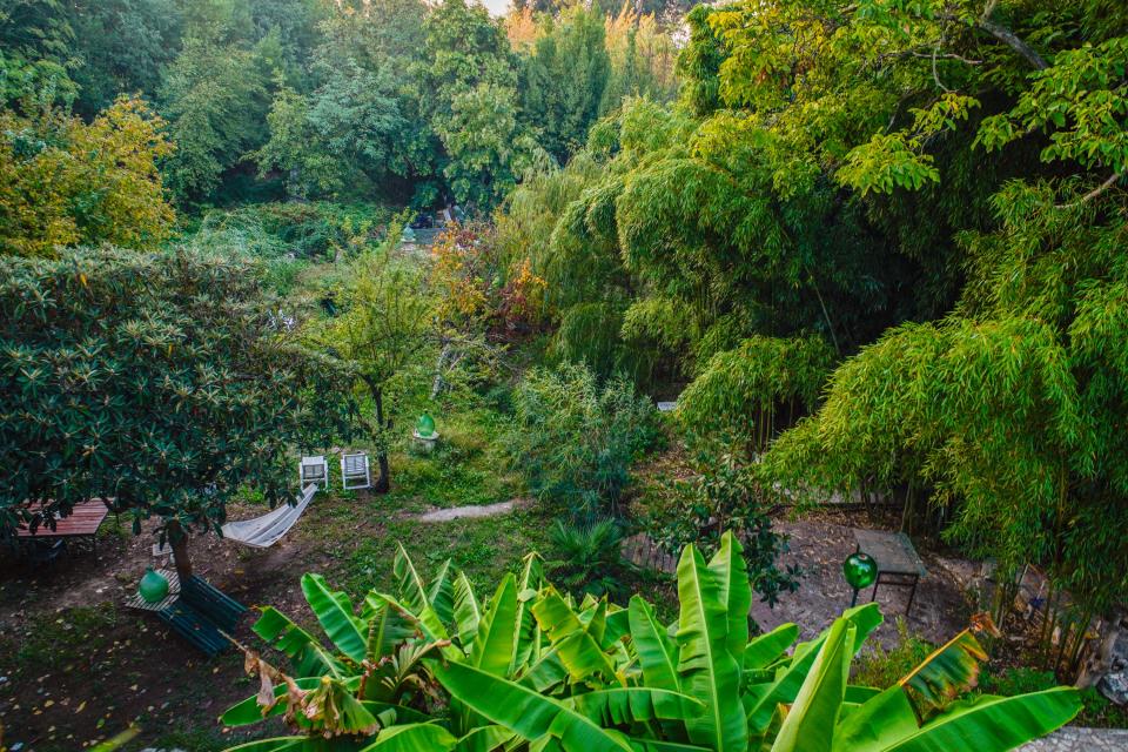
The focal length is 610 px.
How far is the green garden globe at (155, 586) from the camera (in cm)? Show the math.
Edge pixels: (152, 568), (152, 604)
Actual size ≈ 34.4 cm
Apparent size = 604 − 568 = 36 px
Distance from the camera = focal length × actual size / apparent size = 610 × 34.4 / 36 = 582.9 cm
